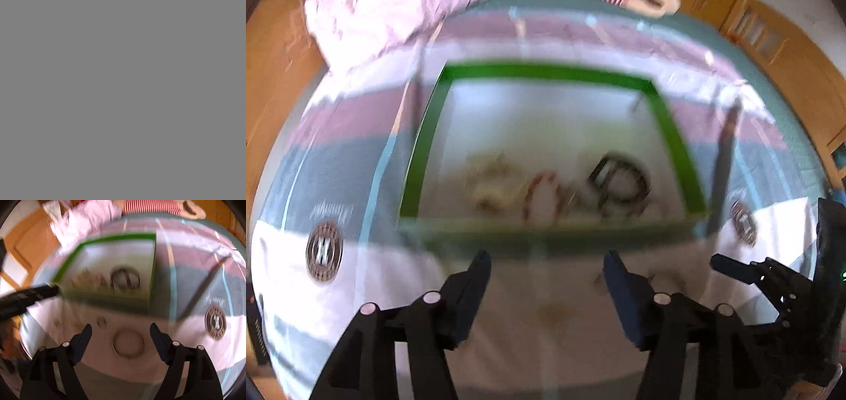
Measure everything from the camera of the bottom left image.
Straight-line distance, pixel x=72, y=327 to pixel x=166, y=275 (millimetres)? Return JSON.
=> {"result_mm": 273}
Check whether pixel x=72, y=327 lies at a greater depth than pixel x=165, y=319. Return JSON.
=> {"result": true}
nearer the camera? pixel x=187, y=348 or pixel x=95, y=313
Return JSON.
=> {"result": "pixel x=187, y=348"}
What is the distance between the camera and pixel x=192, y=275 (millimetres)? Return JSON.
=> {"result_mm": 190}
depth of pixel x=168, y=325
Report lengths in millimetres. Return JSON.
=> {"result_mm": 161}
